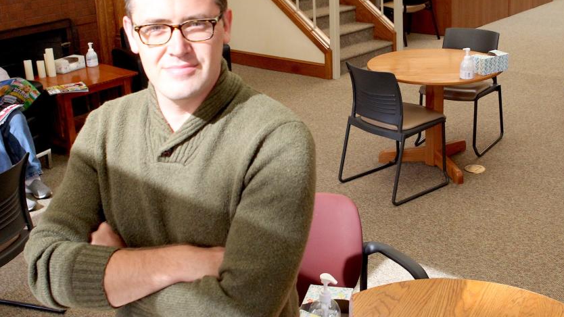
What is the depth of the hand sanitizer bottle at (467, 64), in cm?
451.6
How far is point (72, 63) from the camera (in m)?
5.86
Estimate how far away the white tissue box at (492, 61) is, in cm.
466.8
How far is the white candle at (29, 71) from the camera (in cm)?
553.5
